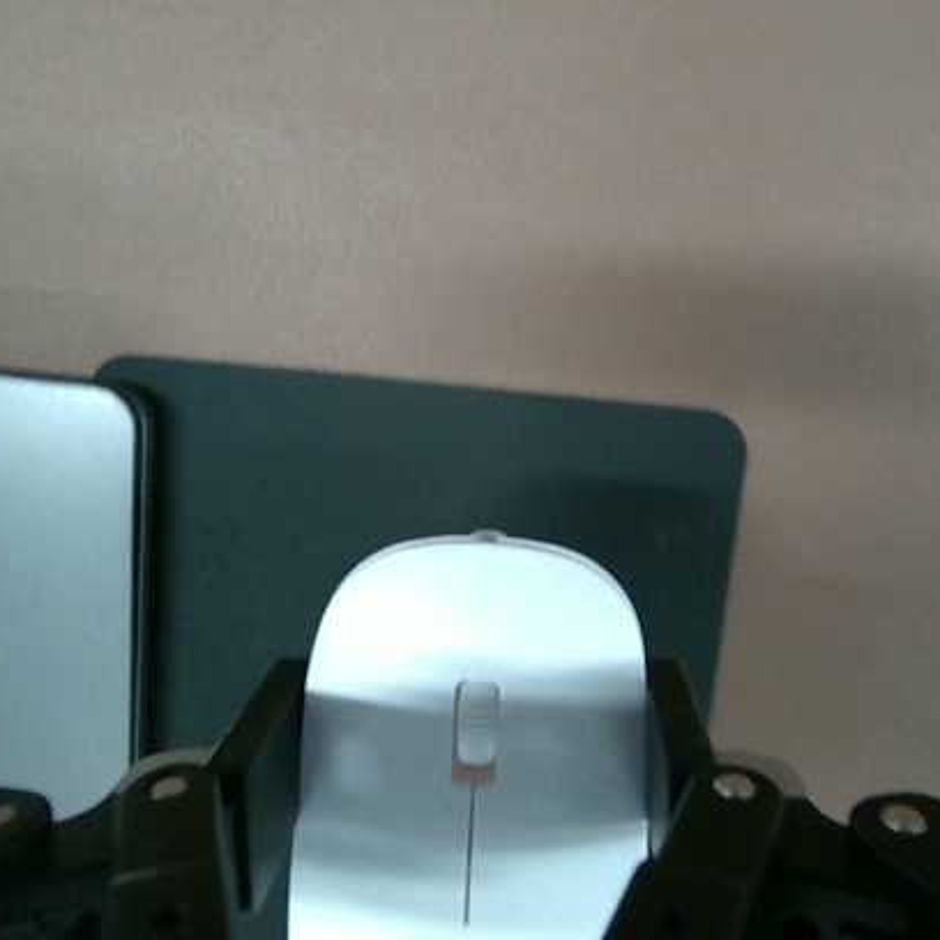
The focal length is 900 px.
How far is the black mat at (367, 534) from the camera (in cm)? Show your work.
Physical size ≈ 14.8 cm
Edge pixels: (150, 552), (741, 505)
Apparent size = sqrt((741 - 150)^2 + (552 - 505)^2) = 593 px
Depth = focal length * physical size / apparent size = 900 * 14.8 / 593 = 22.5 cm
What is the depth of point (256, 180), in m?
0.211
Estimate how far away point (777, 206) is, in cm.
20.7
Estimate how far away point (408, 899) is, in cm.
14.0
